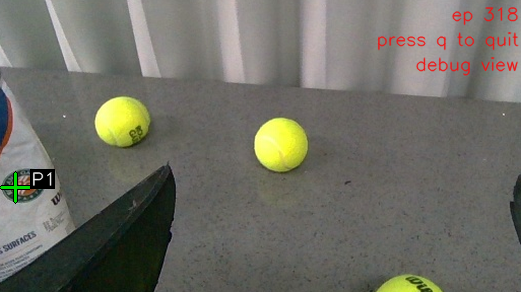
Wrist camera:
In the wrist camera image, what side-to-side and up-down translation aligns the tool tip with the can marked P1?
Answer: 217 millimeters to the left, 136 millimeters down
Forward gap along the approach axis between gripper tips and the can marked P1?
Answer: around 138 millimeters
